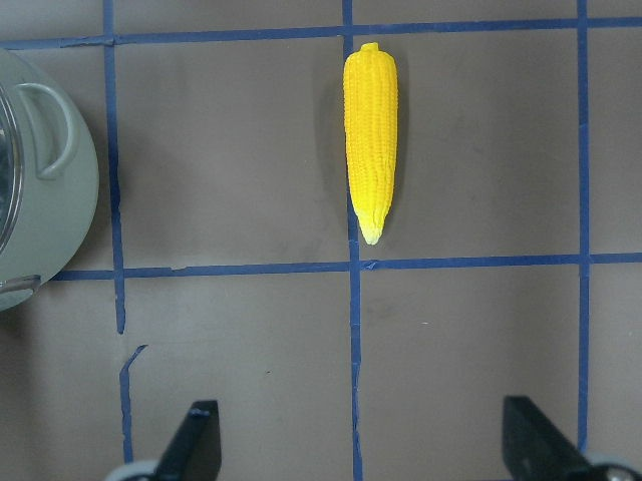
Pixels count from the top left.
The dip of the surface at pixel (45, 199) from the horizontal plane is 86 deg.
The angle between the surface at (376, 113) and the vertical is 86 deg.
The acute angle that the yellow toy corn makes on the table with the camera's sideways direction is 90 deg.
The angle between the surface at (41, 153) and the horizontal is 76 deg.
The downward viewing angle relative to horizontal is 87 deg.
